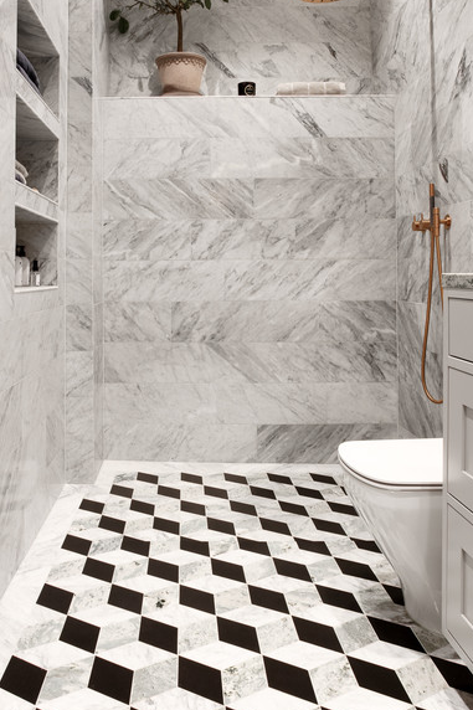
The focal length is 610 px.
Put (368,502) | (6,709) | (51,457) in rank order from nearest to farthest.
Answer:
(6,709) < (368,502) < (51,457)

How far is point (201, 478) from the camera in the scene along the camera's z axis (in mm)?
2884

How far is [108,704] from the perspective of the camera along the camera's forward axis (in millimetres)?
1406

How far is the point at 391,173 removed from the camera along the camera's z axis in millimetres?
3009

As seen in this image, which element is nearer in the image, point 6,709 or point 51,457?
point 6,709

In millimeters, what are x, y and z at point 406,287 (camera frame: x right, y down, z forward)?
(804, -336, 2965)

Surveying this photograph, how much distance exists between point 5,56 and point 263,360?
1893 mm

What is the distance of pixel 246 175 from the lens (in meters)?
2.93

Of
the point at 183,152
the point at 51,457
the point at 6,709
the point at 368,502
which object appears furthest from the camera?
the point at 183,152

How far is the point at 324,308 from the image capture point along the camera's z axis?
306cm

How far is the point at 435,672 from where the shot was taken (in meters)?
1.59

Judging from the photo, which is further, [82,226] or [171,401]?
[171,401]

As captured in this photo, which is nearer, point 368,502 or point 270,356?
point 368,502

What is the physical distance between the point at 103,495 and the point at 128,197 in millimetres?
1388

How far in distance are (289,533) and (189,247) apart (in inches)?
54.7

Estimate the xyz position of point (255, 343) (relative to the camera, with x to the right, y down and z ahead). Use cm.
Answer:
(9, -7, 306)

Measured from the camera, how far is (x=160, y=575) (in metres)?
1.96

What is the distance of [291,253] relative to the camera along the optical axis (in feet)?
9.88

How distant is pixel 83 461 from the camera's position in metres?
2.71

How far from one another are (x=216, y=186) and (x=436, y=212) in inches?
40.5

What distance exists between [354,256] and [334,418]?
0.81m

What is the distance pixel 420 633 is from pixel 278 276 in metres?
1.71

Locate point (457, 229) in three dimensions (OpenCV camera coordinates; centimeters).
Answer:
(86, -50, 241)
